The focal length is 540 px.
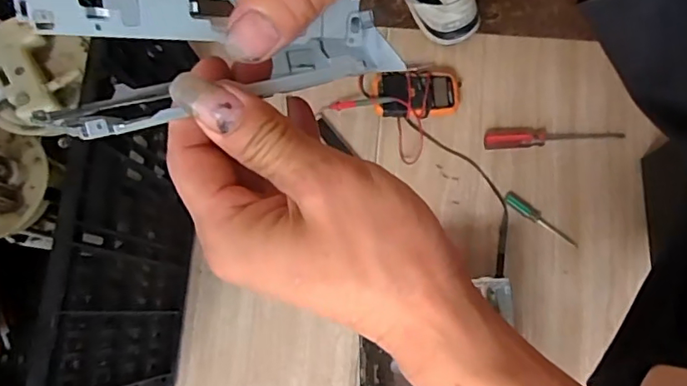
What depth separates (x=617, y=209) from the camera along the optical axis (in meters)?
0.693

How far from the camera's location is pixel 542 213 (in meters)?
0.710

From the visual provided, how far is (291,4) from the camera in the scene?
20.8 cm

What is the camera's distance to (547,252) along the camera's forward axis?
0.701 m

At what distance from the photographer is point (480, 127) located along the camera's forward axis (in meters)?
0.750

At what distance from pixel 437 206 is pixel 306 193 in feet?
1.837

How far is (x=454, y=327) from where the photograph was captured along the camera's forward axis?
18.8cm

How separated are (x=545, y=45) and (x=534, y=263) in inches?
12.61

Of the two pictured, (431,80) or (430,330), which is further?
(431,80)

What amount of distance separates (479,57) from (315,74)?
594 millimetres

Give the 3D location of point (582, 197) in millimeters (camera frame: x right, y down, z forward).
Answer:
(328, 6, 704)

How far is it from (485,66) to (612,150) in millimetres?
214

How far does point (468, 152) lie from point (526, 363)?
1.863ft

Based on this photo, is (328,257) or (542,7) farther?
(542,7)

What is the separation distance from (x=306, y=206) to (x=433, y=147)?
571mm

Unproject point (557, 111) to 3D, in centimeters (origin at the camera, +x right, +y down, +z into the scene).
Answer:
(30.7, -11.6, 74.4)

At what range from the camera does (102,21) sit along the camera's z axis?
193 millimetres

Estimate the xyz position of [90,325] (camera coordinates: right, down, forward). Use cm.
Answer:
(-23.7, 12.6, 52.9)

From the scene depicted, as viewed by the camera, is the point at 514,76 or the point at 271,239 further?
the point at 514,76

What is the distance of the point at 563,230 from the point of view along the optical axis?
0.699 meters

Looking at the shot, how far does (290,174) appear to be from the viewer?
19.8 centimetres
